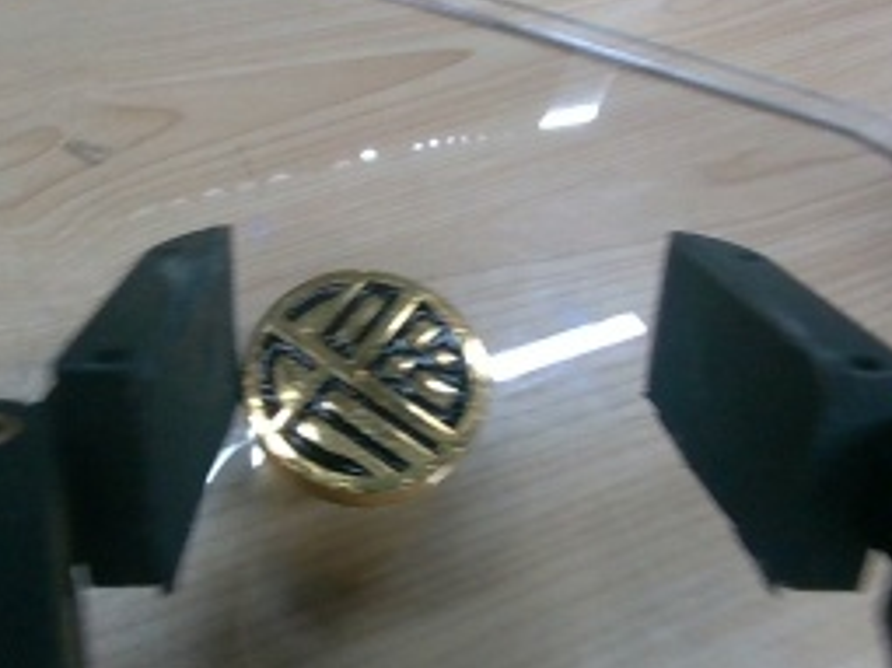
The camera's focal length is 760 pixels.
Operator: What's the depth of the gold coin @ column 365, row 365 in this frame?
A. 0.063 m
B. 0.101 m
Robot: B. 0.101 m
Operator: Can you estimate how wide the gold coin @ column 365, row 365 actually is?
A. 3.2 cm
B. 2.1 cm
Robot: A. 3.2 cm
